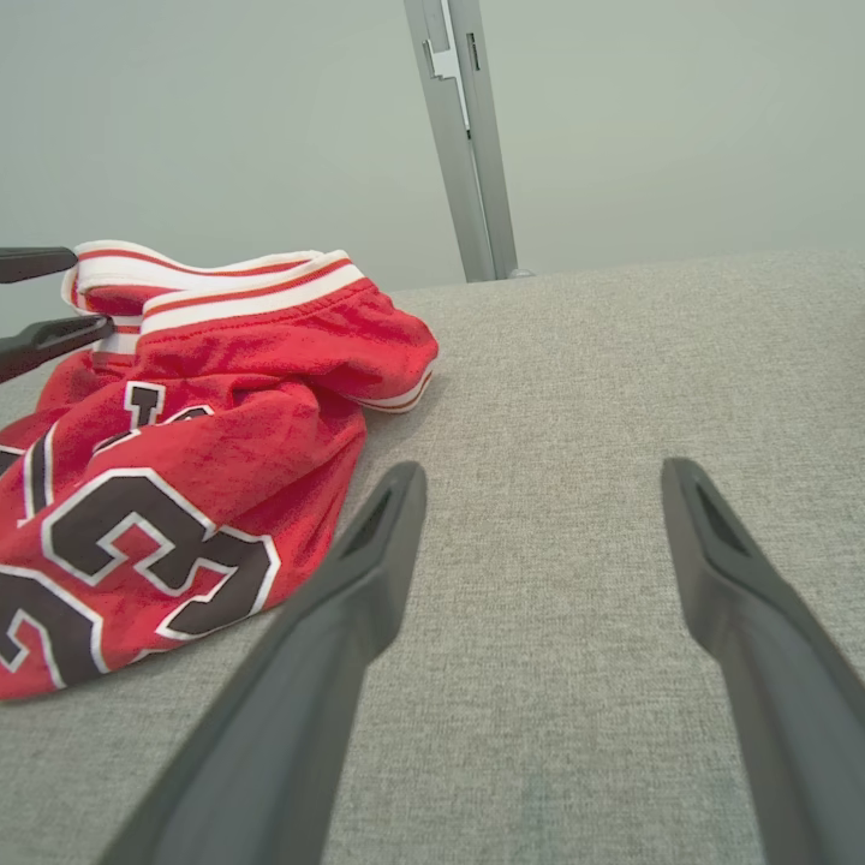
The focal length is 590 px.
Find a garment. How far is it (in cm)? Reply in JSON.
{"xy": [155, 494], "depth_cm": 19.2}
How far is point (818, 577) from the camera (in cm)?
19.5
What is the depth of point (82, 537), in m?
0.187
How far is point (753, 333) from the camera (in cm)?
31.7
